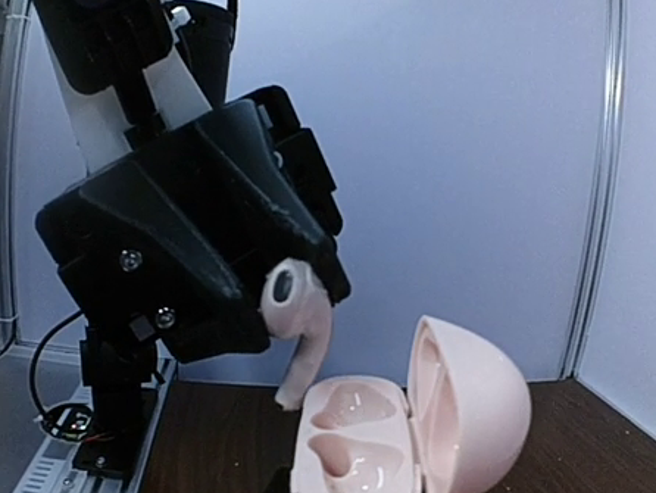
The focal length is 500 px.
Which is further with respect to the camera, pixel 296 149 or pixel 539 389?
pixel 539 389

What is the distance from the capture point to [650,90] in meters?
0.693

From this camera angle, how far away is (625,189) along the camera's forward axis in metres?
0.765

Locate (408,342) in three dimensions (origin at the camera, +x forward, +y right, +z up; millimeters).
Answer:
(819, 133, -160)

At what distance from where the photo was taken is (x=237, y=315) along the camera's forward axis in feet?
0.309

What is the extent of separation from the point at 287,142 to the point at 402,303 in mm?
647

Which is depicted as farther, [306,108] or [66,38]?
[306,108]

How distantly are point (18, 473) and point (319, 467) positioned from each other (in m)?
0.526

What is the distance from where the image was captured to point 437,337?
86mm

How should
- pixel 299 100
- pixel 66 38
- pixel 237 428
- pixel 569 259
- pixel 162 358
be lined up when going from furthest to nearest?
pixel 569 259
pixel 162 358
pixel 299 100
pixel 237 428
pixel 66 38

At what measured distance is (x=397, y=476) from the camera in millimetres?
74

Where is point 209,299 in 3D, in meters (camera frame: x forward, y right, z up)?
(0.099, -0.024, -0.011)

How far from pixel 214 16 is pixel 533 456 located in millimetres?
621

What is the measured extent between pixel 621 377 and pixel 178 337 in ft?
2.743

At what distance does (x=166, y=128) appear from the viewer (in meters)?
0.169

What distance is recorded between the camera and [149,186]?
0.125 meters

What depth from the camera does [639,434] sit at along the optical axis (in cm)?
61.8

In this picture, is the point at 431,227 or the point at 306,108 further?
the point at 431,227

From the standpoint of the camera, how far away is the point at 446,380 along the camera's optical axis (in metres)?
0.078

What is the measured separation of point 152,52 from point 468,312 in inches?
30.15

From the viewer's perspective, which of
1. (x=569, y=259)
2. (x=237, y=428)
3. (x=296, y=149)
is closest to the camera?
(x=296, y=149)

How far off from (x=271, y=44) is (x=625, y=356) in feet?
2.524

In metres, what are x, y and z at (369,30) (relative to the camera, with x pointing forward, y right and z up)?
(0.711, 0.063, 0.329)
